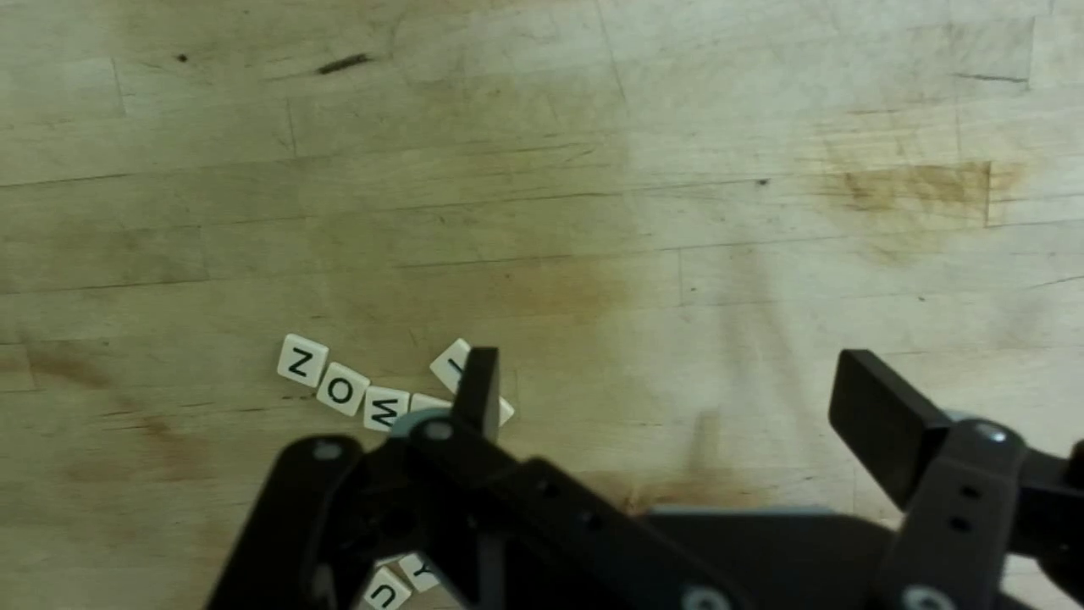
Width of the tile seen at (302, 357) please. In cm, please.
1.9 cm

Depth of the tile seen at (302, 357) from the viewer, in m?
0.265 m

